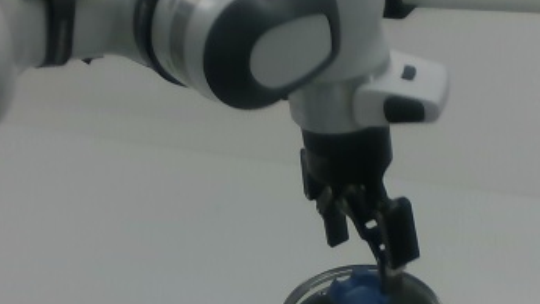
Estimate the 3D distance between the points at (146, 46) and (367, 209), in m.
0.232
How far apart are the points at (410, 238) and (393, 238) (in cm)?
1.8
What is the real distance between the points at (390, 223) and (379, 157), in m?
0.056
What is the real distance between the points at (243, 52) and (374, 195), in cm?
21.2
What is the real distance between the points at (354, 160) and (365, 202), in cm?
4.3
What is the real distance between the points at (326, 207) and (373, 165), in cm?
9.9
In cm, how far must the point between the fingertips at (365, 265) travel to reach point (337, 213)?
5.6
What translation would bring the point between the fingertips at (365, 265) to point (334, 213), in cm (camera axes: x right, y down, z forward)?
-2.8, -4.8, 1.4
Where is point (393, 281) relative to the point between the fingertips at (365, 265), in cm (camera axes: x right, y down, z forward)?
1.8, 1.0, -5.6
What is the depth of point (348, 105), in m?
0.743
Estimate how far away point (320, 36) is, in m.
0.676
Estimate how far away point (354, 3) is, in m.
0.700
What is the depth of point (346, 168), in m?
0.783
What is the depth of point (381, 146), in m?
0.784
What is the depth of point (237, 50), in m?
0.650
